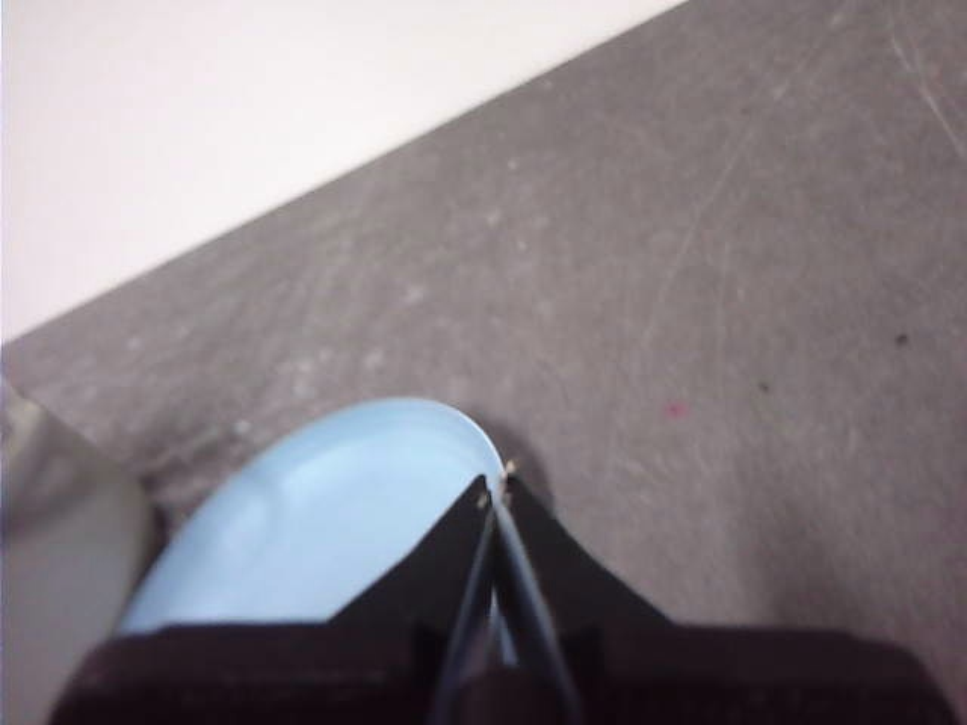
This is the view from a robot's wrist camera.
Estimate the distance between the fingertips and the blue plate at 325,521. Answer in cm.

Approximately 23.3 centimetres

